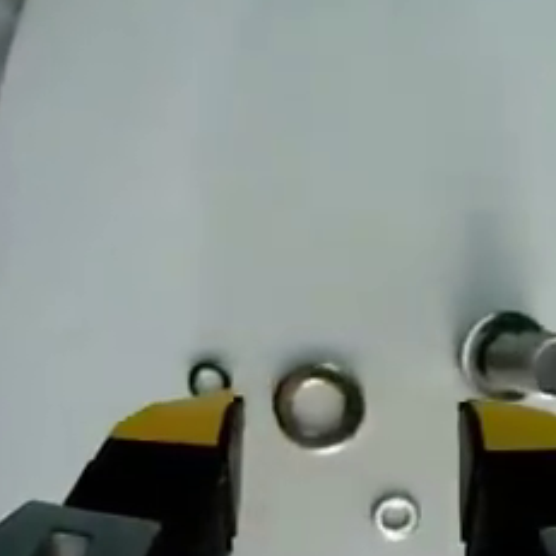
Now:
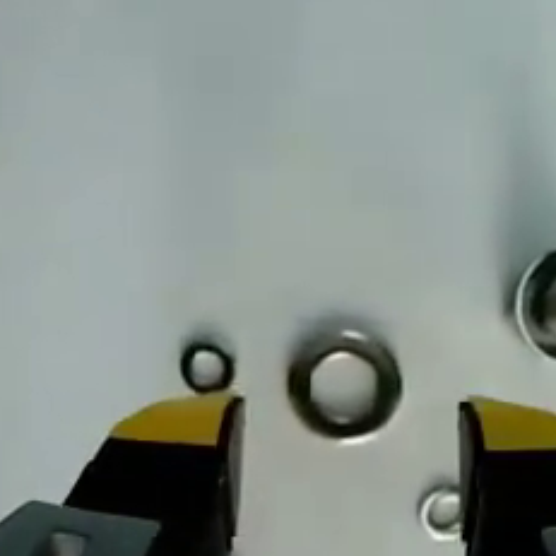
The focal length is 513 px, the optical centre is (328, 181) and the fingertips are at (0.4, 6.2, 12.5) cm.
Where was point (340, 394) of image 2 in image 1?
[313, 413]
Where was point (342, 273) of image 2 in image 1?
[323, 316]
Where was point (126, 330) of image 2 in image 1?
[137, 348]
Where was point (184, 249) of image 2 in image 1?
[194, 285]
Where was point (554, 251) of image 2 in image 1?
[503, 311]
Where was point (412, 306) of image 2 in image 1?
[378, 346]
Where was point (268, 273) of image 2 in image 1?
[262, 311]
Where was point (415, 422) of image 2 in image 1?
[373, 440]
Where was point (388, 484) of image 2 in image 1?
[348, 491]
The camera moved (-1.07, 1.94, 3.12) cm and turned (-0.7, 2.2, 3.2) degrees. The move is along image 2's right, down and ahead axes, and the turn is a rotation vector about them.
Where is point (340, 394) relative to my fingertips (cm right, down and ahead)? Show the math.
Match in image 1: (313, 413)
Lens distortion: large, but it has little effect on this depth
With the camera's turn undone = (313, 413) rotated by (0.7, -2.2, -3.2) degrees = (306, 407)
Disparity in x = 306 - 340 = -34 px
Pixels from centre = 306 - 328 = -22 px
Depth = (focal length · move right - pixels from centre · move ahead) / disparity = (513 · (-1.07) - (-22) · 3.12) / (-34) = (-548.91 - (-68.64)) / (-34) = -480.27 / (-34) = 14.1 cm
Right of the camera ≈ 0.3 cm
Down from the camera ≈ 6.3 cm
From the fingertips = (right, down, depth) - fingertips = (0.3, 6.3, 14.1) - (0.4, 6.2, 12.5) = (-0.1, 0.1, 1.6) cm
If I closed now, would that point be between the fingertips? no
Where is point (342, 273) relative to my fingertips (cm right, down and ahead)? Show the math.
Match in image 1: (323, 316)
Lens distortion: too large to triangulate
Depth by eye ≈ 15.6 cm
Right of the camera = (x - centre x) · depth / focal length = (342 - 328) · 15.6 / 513 = 0.4 cm
Down from the camera = (y - centre y) · depth / focal length = (273 - 181) · 15.6 / 513 = 2.8 cm
From the fingertips = (right, down, depth) - fingertips = (0.4, 2.8, 15.6) - (0.4, 6.2, 12.5) = (0.0, -3.4, 3.1) cm
If I closed now, would that point be between the fingertips? no
